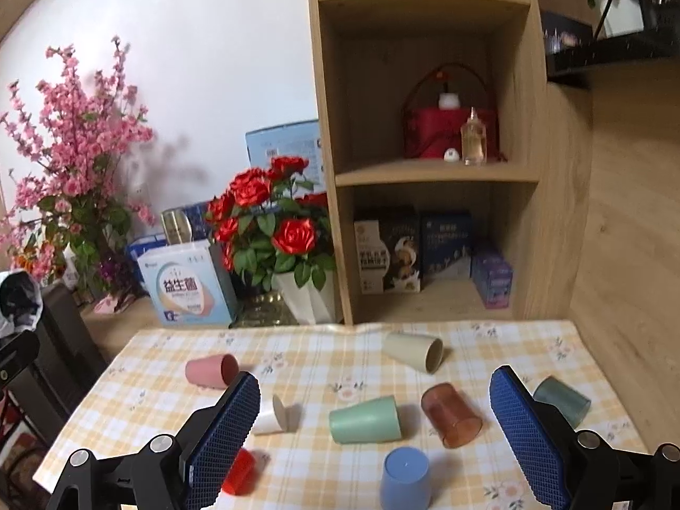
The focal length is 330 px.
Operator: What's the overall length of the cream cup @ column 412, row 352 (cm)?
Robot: It's about 12.6 centimetres long.
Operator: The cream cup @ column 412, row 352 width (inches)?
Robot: About 2.5 inches.
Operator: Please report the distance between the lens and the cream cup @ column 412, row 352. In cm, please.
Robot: About 59.5 centimetres.
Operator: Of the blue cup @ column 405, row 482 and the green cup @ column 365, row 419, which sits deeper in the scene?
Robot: Farther: the green cup
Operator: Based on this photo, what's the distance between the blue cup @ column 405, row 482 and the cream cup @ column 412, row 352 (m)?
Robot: Around 0.299 metres, point to point.
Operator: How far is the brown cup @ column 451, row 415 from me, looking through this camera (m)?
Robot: It's 0.440 metres away.
